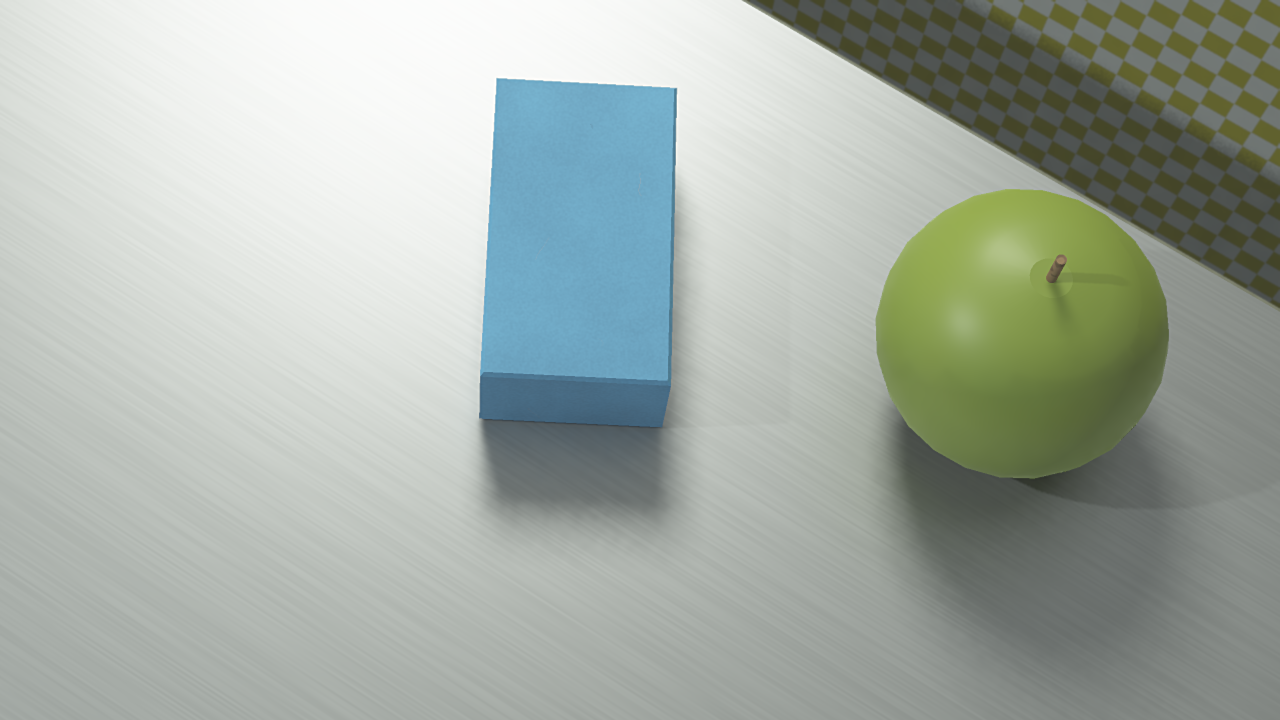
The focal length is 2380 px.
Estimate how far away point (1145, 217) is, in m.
1.129
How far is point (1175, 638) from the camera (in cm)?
57.8
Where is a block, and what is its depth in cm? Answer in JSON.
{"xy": [580, 254], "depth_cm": 57.4}
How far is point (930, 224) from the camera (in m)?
0.566
